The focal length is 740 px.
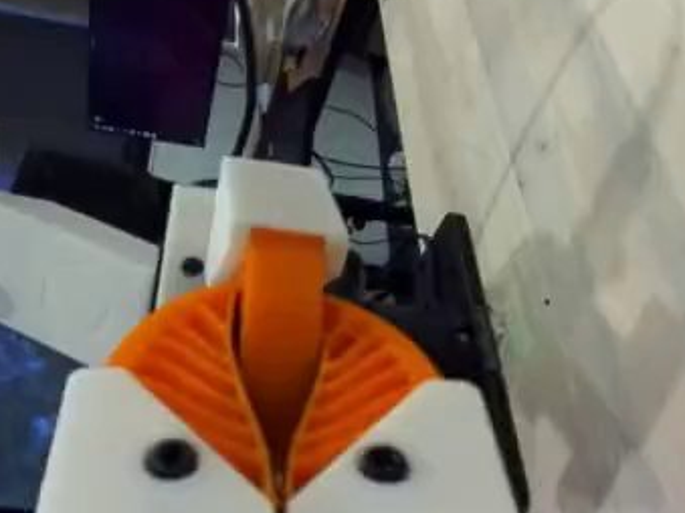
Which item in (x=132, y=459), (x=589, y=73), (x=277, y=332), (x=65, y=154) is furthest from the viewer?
(x=589, y=73)

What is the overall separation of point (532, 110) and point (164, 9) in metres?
1.507

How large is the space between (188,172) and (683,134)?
2.445 m

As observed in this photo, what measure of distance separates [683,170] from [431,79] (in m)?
0.301

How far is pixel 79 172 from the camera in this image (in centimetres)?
32.8

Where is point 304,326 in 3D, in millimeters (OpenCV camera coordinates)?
(-9, 16, 170)

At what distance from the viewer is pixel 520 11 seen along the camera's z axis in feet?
1.492

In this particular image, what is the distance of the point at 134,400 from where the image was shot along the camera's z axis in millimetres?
147

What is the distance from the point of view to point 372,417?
0.520 ft

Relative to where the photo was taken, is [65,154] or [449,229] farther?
[449,229]

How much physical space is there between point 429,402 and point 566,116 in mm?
273

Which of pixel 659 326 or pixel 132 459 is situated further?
pixel 659 326

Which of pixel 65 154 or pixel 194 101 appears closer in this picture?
pixel 65 154

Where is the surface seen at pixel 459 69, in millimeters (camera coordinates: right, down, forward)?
(80, -131, 531)

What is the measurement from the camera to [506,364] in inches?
16.27

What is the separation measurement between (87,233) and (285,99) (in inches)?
29.10

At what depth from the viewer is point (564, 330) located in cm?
36.6

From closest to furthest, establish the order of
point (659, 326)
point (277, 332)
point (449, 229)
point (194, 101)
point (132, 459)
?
point (132, 459) → point (277, 332) → point (659, 326) → point (449, 229) → point (194, 101)

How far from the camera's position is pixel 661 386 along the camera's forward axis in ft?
0.984

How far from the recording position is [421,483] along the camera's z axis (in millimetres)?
136

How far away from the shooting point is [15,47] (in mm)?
2714

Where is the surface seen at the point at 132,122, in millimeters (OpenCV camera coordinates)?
(-576, -369, 1978)

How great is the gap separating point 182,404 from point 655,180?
0.790 ft
